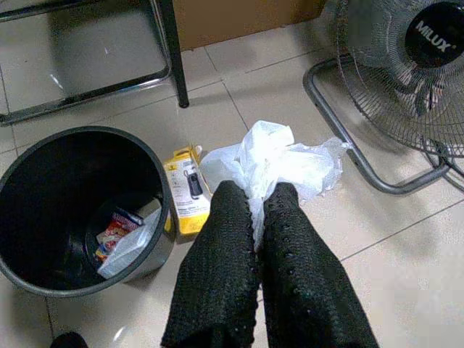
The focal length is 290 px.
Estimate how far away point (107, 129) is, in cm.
48.4
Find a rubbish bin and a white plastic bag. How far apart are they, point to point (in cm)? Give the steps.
Rubbish bin: pixel (60, 190), depth ~ 56.1 cm
White plastic bag: pixel (131, 246), depth ~ 55.9 cm
Gap across the image ~ 17.4 cm
Depth gap = 56.1 - 55.9 = 0.2 cm
Total distance = sqrt(gap across the image**2 + depth gap**2) = sqrt(17.4**2 + 0.2**2) = 17.4 cm
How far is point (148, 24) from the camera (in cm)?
94.5
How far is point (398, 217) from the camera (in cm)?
75.1
